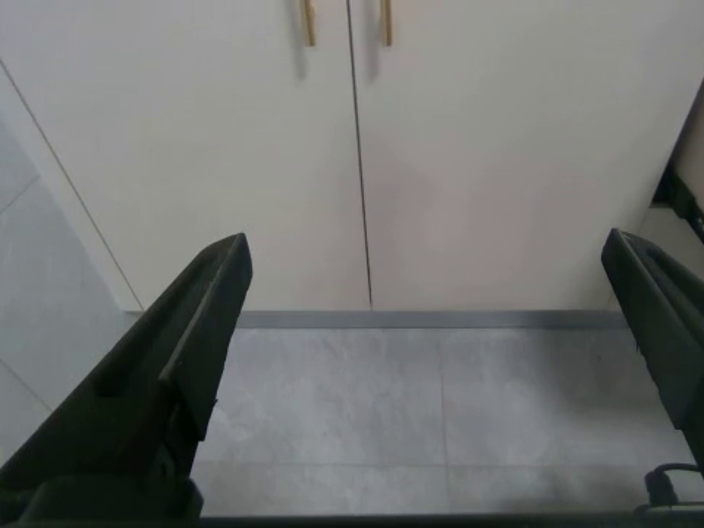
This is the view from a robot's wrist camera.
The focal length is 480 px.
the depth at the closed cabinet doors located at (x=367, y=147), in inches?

Roughly 24.2 inches.

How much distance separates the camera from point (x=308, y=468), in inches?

30.5 inches.

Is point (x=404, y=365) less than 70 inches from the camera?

yes

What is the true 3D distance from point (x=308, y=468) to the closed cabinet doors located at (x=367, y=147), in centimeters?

51.3 centimeters or so.

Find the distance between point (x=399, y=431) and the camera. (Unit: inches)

That's 31.7 inches.

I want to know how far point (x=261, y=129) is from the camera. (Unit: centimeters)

Looks like 60.8 centimeters.

